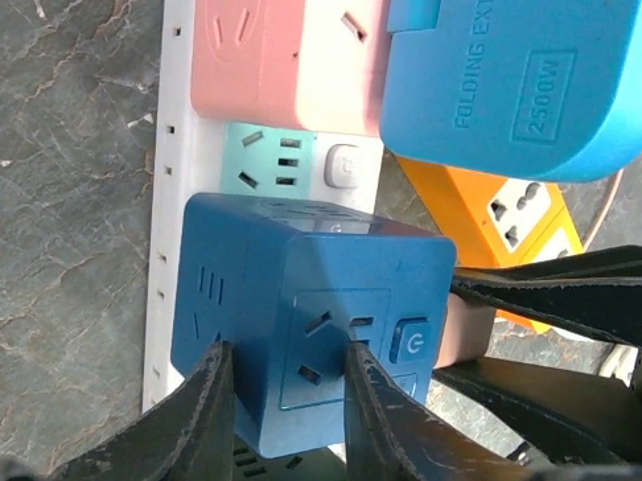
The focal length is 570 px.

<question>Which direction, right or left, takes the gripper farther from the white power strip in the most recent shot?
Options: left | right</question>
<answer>right</answer>
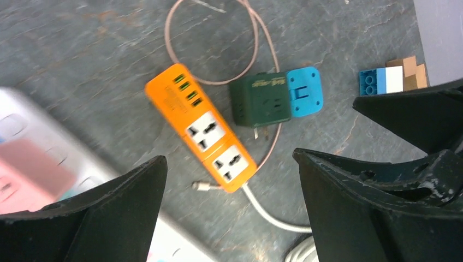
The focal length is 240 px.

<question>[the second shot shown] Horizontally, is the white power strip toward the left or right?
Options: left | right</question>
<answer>left</answer>
